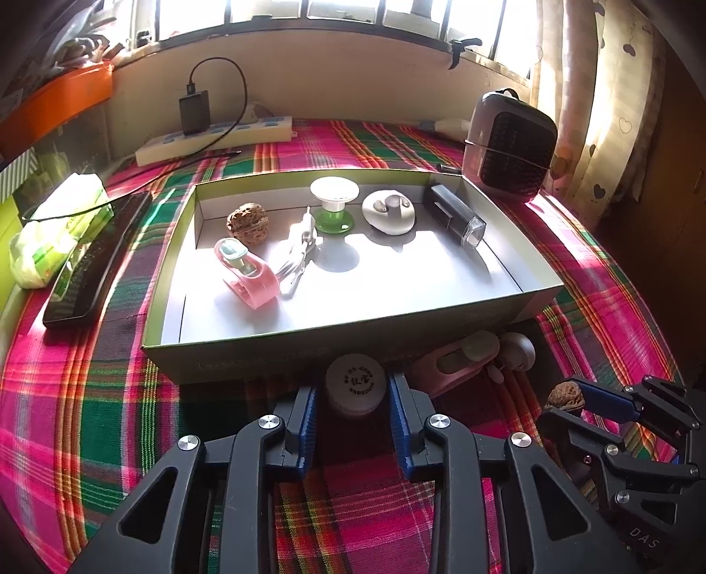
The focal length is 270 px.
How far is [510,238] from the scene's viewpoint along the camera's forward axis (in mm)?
188

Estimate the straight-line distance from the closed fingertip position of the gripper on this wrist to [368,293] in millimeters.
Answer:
53

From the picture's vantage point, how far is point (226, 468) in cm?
6.3

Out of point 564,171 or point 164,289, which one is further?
point 564,171

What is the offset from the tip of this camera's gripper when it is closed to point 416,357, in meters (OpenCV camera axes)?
(0.034, -0.004, 0.010)

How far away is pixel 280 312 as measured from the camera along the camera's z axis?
0.149 meters

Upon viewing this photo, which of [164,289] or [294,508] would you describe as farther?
[164,289]

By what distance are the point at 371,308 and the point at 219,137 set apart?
34.4 centimetres

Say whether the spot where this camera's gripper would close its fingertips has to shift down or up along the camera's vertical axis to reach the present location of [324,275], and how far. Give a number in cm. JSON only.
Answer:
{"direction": "up", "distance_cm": 5.0}

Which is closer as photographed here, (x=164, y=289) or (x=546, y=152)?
(x=164, y=289)

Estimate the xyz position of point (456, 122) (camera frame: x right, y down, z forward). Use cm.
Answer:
(19.8, -33.9, 41.0)

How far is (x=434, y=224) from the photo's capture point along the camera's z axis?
0.733 ft

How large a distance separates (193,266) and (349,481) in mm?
159

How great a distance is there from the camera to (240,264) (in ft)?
0.458

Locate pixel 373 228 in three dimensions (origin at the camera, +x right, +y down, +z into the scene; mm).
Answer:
(16, -55, 207)

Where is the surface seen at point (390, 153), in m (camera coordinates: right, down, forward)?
(0.053, -0.206, 0.341)

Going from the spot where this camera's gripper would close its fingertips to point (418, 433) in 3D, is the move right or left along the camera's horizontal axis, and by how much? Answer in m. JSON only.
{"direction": "right", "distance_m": 0.020}

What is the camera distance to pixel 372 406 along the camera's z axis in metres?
0.106

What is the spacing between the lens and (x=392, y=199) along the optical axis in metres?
0.197

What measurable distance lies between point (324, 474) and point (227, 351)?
0.219 ft

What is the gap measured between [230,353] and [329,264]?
94 mm

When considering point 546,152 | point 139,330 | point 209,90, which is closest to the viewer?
point 139,330

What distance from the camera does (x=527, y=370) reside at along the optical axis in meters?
0.129

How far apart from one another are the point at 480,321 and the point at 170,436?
0.169m

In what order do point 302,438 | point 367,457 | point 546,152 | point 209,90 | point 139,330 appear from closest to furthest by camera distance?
point 302,438, point 367,457, point 139,330, point 546,152, point 209,90

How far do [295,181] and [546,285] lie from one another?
0.664 feet

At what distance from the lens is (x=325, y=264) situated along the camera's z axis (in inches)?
6.94
